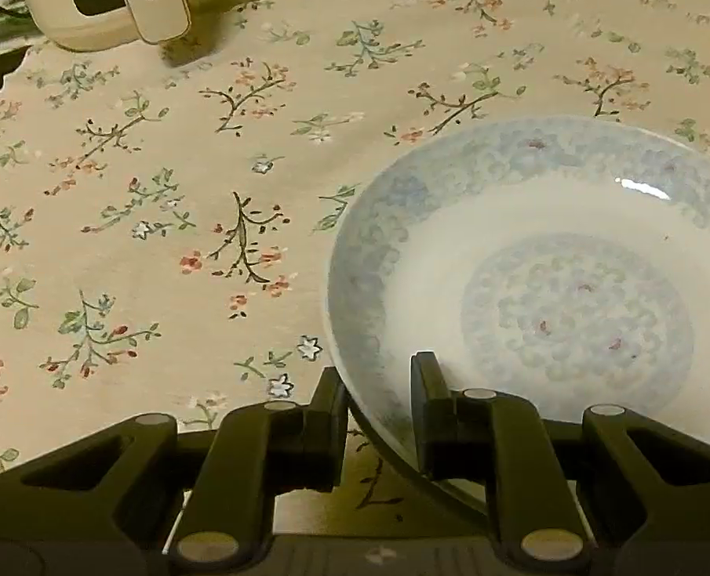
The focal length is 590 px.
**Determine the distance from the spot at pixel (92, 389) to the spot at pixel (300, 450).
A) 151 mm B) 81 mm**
A) 151 mm

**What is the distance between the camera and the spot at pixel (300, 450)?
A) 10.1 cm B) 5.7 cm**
A) 10.1 cm

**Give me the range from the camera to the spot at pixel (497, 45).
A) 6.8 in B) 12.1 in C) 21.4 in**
B) 12.1 in

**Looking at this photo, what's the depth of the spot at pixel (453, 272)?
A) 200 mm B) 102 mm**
A) 200 mm

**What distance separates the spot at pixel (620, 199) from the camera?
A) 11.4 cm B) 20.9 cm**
B) 20.9 cm

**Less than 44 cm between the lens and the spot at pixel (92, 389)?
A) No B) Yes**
B) Yes

